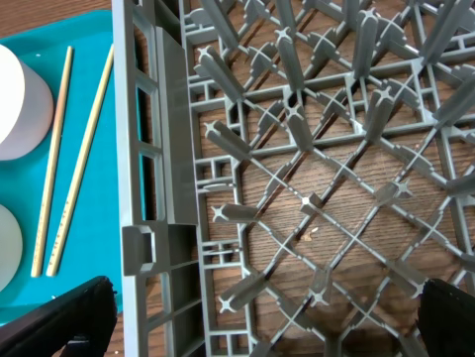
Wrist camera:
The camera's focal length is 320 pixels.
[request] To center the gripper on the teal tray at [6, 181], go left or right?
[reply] Left
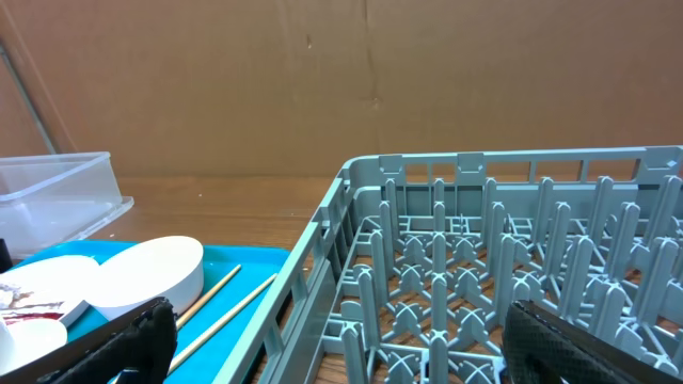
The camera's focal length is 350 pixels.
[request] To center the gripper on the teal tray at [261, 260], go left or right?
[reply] Left
